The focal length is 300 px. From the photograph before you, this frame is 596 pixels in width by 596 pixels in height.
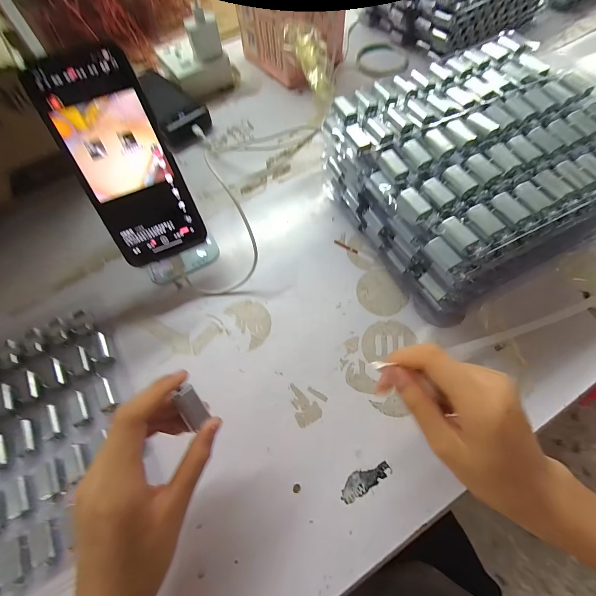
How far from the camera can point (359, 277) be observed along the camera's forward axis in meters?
0.325

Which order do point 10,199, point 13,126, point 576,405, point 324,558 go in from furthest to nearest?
point 576,405
point 10,199
point 13,126
point 324,558

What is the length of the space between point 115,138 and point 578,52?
0.695 m

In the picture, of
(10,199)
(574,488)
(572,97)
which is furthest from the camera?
(10,199)

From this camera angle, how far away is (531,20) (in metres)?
0.515

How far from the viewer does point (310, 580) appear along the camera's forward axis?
22.0cm

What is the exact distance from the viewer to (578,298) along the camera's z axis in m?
0.301

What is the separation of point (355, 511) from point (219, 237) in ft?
0.999

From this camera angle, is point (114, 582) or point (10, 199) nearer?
point (114, 582)

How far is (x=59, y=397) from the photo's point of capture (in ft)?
0.889

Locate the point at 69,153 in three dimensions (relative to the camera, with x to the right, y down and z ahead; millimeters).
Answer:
(-195, -124, 252)

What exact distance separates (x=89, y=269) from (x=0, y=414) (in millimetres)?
160

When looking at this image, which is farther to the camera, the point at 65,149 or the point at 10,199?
the point at 10,199

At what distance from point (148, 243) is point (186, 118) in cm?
22.6

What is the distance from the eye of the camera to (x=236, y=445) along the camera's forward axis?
25.5 centimetres

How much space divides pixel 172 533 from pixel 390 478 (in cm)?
16.7

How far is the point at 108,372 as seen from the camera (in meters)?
0.281

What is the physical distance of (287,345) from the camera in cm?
29.7

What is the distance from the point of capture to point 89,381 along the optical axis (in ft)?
0.910

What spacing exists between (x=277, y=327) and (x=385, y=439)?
0.470ft

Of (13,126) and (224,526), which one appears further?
(13,126)

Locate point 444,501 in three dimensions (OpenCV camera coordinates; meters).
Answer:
(0.116, 0.161, 0.234)

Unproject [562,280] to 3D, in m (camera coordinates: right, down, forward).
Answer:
(0.277, -0.019, 0.309)
